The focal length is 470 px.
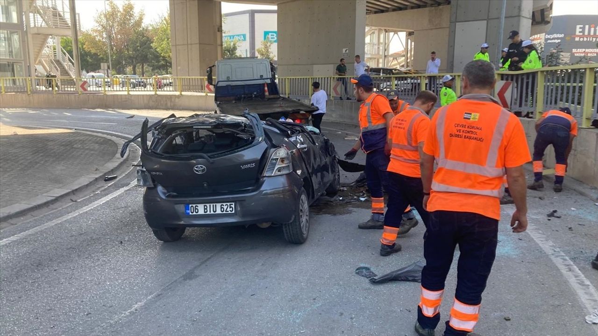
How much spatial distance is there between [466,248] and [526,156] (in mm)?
662

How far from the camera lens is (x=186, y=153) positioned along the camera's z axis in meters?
5.05

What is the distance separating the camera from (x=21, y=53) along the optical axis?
118ft

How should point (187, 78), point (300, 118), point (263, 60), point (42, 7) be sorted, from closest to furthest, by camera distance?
point (300, 118)
point (263, 60)
point (187, 78)
point (42, 7)

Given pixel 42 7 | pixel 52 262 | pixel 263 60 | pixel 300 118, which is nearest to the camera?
pixel 52 262

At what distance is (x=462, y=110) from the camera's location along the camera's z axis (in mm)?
2893

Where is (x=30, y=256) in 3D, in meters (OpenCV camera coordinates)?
(-2.97, 0.98, 5.21)

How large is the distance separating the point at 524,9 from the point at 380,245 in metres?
21.9

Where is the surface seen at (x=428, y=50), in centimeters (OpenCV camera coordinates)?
(954, -867, 3488)

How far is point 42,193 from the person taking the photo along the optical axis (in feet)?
25.3

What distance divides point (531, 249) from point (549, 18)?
113 feet

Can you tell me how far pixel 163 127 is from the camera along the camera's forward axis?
520 centimetres

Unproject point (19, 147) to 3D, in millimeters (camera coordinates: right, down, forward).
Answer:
(-6769, -503, 11438)

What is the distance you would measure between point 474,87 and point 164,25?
2354 inches

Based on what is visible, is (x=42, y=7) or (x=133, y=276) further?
(x=42, y=7)

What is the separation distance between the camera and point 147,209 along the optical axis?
504 centimetres

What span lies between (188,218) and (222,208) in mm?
388

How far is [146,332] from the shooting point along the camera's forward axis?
3.50 m

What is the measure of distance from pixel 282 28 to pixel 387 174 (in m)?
23.5

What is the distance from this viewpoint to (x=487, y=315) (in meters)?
3.59

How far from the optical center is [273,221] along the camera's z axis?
15.9ft

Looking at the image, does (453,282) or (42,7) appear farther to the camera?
(42,7)

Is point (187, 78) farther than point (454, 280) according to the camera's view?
Yes
